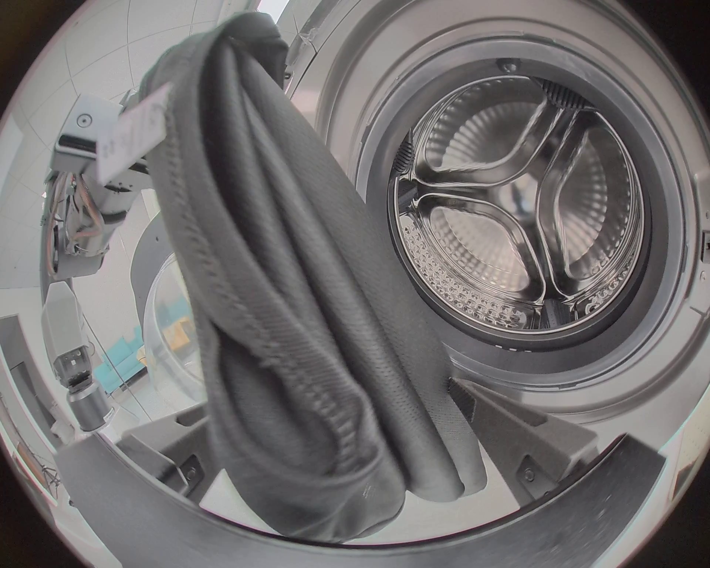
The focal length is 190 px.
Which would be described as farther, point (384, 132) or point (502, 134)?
point (502, 134)

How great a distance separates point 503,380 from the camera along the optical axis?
0.18 metres

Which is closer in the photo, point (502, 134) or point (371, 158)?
point (371, 158)

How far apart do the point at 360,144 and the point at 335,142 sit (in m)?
0.04

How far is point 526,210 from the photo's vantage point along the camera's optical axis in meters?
0.27

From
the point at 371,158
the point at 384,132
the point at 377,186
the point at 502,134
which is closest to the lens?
the point at 384,132

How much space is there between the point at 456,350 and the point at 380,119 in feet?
0.90

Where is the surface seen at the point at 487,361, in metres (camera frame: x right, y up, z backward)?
(0.162, -0.096, -0.199)

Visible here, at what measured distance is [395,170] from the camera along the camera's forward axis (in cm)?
20.7

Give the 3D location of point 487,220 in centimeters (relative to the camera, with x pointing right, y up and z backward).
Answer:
(28.5, 13.6, -35.5)

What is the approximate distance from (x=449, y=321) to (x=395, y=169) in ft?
0.73

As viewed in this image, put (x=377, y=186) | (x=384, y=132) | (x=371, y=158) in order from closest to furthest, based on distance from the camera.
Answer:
(x=384, y=132) < (x=371, y=158) < (x=377, y=186)

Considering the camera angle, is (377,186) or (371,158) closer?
(371,158)

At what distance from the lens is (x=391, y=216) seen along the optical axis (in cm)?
26.0

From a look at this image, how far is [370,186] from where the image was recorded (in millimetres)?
198

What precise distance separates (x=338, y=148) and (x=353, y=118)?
40 millimetres

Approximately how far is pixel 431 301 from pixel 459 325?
0.06m

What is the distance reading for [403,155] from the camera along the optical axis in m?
0.19

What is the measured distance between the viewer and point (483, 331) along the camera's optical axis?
0.24 meters

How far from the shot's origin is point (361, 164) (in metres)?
0.18

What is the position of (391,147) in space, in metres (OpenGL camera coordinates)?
(0.037, 0.139, -0.168)

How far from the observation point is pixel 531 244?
29.9 cm

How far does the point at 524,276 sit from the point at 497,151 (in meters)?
0.27
